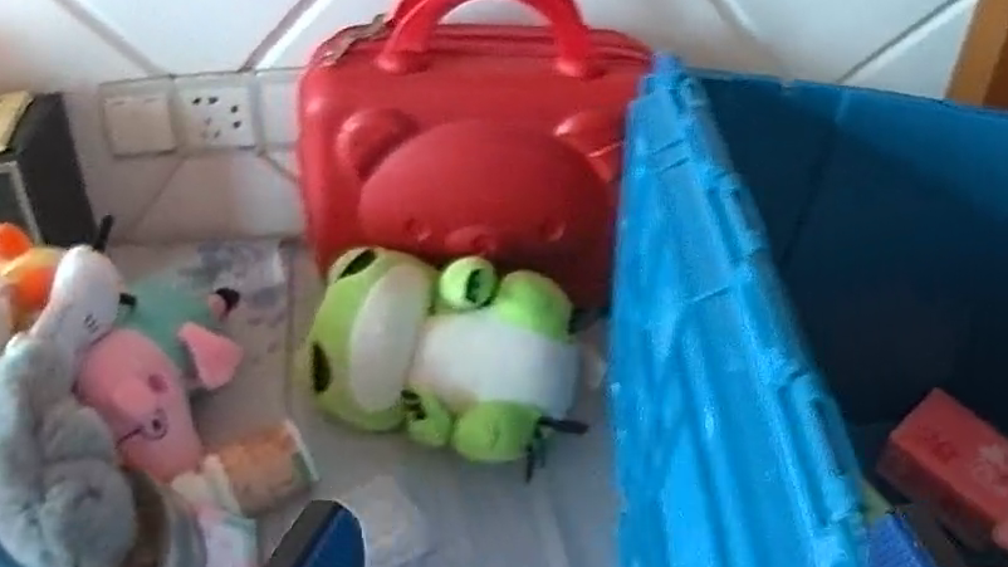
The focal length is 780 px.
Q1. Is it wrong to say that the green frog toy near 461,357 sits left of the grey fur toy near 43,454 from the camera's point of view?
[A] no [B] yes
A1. B

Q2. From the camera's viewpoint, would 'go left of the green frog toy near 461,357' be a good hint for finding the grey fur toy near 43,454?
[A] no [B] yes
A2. B

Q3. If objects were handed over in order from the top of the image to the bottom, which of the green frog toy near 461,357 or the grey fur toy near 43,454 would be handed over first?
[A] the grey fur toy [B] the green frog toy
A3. B

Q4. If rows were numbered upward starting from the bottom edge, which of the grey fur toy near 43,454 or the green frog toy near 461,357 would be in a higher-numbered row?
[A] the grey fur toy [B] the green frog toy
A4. B

